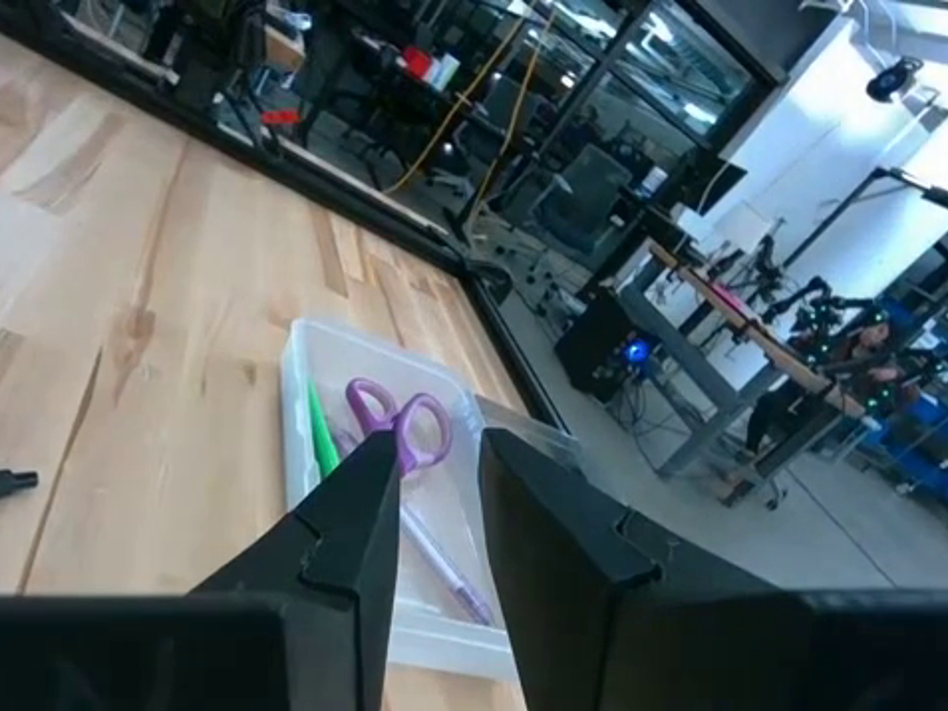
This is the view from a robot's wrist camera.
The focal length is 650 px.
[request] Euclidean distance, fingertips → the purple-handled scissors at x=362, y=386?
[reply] approx 309 mm
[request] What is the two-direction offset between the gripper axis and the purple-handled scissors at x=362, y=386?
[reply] left 29 mm, then down 108 mm
